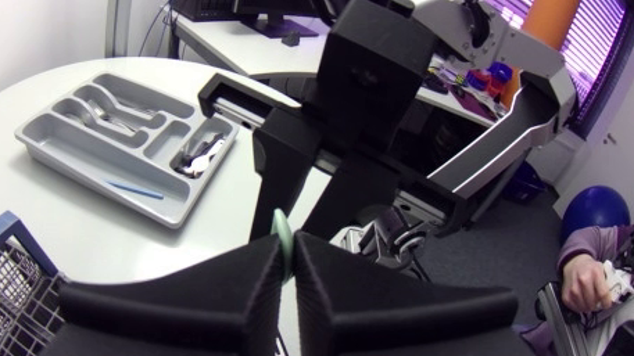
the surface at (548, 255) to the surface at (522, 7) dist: 210.4 centimeters
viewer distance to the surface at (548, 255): 203.8 centimeters
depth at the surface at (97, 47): 92.9 centimeters
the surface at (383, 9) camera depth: 11.5 centimeters
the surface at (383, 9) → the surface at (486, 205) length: 203.1 centimeters
